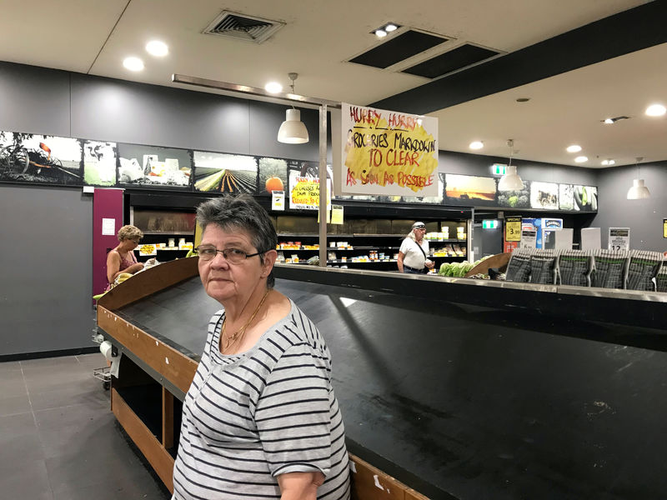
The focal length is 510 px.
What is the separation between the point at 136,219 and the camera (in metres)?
7.23

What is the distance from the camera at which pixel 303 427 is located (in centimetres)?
109

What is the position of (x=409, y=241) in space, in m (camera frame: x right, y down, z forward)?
(1.13, -0.13, 7.55)

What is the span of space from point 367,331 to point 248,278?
0.82 metres

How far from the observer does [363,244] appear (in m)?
9.59

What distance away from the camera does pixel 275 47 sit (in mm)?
5805

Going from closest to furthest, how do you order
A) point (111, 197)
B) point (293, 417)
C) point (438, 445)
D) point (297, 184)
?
point (293, 417) < point (438, 445) < point (111, 197) < point (297, 184)

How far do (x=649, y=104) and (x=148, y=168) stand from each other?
702 cm

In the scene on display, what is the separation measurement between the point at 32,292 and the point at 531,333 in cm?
667

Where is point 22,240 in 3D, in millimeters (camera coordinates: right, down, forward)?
(-3922, -121, 6434)

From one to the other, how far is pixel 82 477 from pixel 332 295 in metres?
2.08

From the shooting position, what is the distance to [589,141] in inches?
381

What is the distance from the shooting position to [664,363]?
121cm

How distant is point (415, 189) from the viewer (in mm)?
3162

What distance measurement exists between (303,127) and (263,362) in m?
5.59

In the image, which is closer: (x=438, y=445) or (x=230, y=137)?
(x=438, y=445)

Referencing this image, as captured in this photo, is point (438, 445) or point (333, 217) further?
point (333, 217)

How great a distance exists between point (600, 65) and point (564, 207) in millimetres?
8149

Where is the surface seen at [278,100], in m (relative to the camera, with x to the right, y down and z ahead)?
(-0.88, -2.38, 8.09)

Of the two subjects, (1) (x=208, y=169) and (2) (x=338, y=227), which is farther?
(2) (x=338, y=227)

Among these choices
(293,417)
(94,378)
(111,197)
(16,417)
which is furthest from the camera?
(111,197)

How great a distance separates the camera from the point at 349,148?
2941 mm

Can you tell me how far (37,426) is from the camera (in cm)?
407
